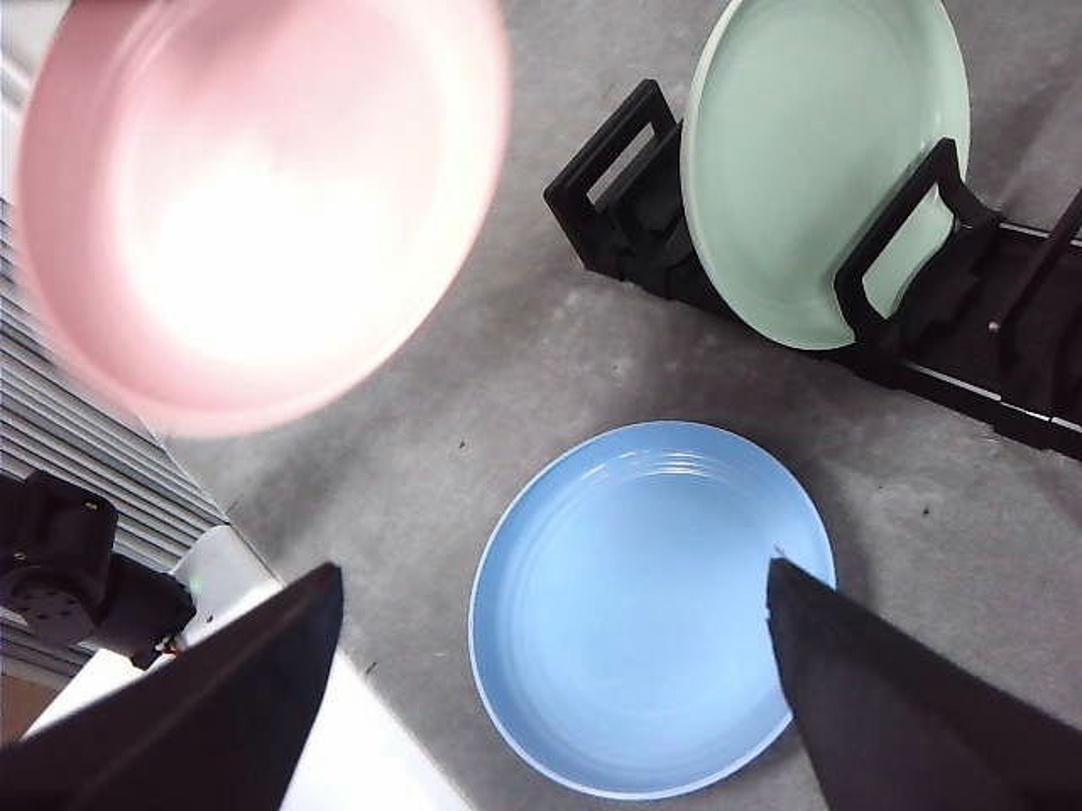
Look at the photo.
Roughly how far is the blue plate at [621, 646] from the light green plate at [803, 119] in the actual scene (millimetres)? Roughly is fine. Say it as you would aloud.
Two hundred ninety millimetres
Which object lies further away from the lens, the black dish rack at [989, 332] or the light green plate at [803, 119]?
The light green plate
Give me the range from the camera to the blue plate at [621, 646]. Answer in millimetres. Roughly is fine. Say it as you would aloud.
Four hundred millimetres
